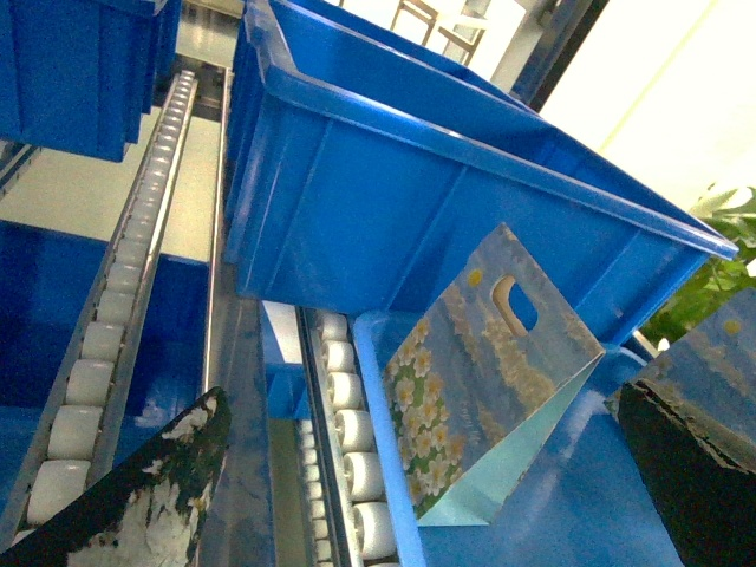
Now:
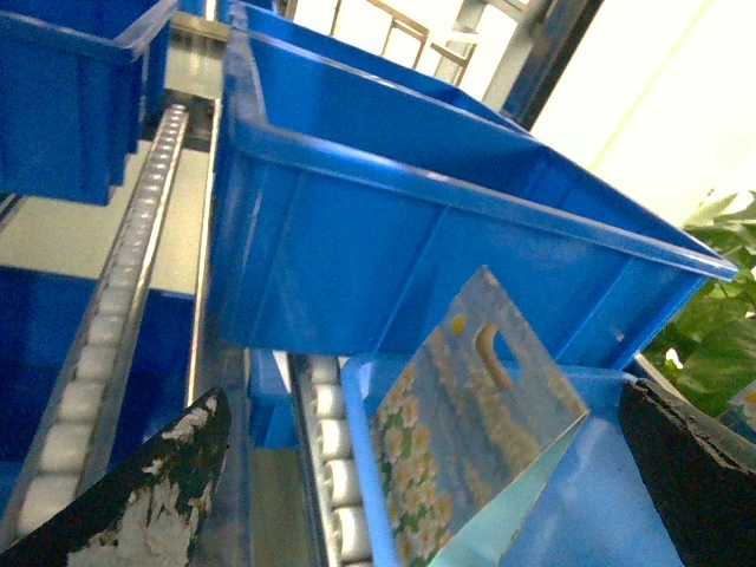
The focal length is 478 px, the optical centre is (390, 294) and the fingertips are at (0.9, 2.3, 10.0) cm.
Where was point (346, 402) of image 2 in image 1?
[357, 357]
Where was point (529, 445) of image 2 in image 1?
[545, 385]
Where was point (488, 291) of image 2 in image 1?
[506, 246]
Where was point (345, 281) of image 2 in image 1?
[362, 237]
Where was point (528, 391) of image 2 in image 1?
[545, 335]
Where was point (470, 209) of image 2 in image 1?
[487, 170]
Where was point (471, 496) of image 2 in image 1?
[484, 435]
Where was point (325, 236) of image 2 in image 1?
[346, 189]
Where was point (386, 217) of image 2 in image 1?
[406, 173]
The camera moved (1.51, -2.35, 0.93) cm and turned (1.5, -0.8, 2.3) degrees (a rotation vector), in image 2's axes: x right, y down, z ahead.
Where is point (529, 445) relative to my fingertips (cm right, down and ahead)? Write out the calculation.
Same point in image 1: (545, 385)
Lens distortion: small
With the camera's turn undone = (545, 385) rotated by (-1.5, 0.8, -2.3) degrees = (557, 392)
Shift in y = 392 - 445 = -53 px
Pixels from centre = 392 - 294 = 98 px
Depth = (focal length * move down - pixels from centre * move ahead) / shift = (478 * (-2.35) - 98 * 0.93) / (-53) = (-1123.3 - 91.14) / (-53) = -1214.44 / (-53) = 22.9 cm
Right of the camera = (x - centre x) * depth / focal length = (529 - 390) * 22.9 / 478 = 6.7 cm
Down from the camera = (y - centre y) * depth / focal length = (445 - 294) * 22.9 / 478 = 7.2 cm
From the fingertips = (right, down, depth) - fingertips = (6.7, 7.2, 22.9) - (0.9, 2.3, 10.0) = (5.8, 4.9, 12.9) cm
Between the fingers? no
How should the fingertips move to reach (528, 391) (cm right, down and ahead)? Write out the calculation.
Same point in image 1: (545, 335)
Lens distortion: small
With the camera's turn undone = (545, 335) rotated by (-1.5, 0.8, -2.3) degrees = (555, 341)
Shift in y = 341 - 391 = -50 px
Pixels from centre = 341 - 294 = 47 px
Depth = (focal length * move down - pixels from centre * move ahead) / shift = (478 * (-2.35) - 47 * 0.93) / (-50) = (-1123.3 - 43.71) / (-50) = -1167.01 / (-50) = 23.3 cm
Right of the camera = (x - centre x) * depth / focal length = (528 - 390) * 23.3 / 478 = 6.7 cm
Down from the camera = (y - centre y) * depth / focal length = (391 - 294) * 23.3 / 478 = 4.7 cm
From the fingertips = (right, down, depth) - fingertips = (6.7, 4.7, 23.3) - (0.9, 2.3, 10.0) = (5.8, 2.4, 13.3) cm
Between the fingers? no
